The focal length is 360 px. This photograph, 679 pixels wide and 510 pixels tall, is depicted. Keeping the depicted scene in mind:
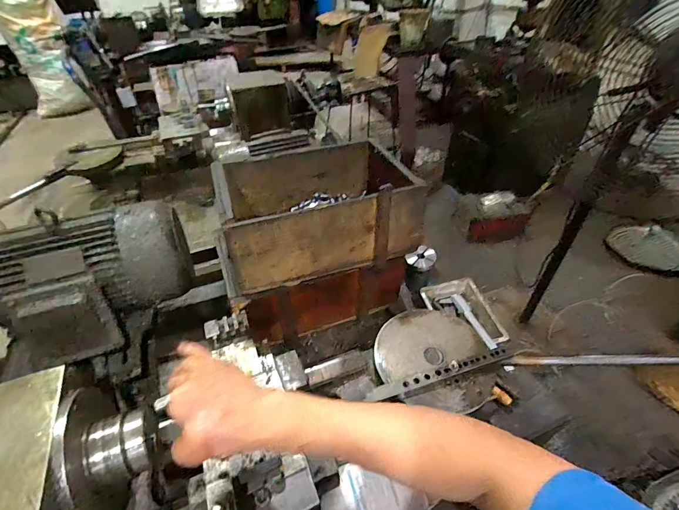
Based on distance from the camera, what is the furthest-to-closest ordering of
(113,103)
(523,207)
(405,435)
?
1. (113,103)
2. (523,207)
3. (405,435)

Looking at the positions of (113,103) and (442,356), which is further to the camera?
(113,103)

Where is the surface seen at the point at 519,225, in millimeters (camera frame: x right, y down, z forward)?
(1064, -175, 2133)

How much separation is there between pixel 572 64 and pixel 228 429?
1861 millimetres

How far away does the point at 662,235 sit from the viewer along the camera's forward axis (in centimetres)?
182.4

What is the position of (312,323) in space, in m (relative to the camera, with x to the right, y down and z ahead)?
(-0.058, 0.145, 0.763)

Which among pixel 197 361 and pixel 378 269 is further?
pixel 378 269

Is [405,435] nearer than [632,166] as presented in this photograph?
Yes

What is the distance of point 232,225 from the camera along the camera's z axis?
56.4 centimetres

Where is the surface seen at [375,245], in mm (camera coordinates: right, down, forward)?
(66, -18, 671)

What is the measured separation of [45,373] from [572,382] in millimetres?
1619

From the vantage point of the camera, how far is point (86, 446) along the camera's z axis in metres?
0.385

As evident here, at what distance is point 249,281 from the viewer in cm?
61.5

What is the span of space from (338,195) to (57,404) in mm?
625

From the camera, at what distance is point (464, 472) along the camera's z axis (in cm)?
29.1

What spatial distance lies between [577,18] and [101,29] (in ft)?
8.424

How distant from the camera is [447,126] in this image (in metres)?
2.510

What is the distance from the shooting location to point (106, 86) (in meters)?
2.332

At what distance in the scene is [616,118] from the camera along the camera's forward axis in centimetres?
105.8

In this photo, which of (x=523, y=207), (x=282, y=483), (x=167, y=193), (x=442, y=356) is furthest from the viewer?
(x=523, y=207)

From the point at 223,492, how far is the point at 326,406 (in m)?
0.148

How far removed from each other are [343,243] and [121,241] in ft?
1.243

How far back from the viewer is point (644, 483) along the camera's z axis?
641 millimetres
